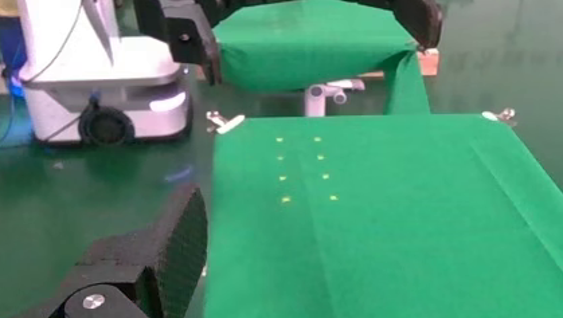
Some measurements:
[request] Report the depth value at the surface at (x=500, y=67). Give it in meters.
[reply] approx. 3.372 m
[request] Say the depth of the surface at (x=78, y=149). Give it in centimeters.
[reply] approx. 274.4 cm
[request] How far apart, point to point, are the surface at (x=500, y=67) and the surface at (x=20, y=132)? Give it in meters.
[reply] approx. 2.594 m
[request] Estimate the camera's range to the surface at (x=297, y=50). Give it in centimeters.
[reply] approx. 182.1 cm
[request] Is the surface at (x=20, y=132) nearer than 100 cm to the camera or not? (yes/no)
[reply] no
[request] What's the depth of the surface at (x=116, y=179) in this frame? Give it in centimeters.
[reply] approx. 252.5 cm
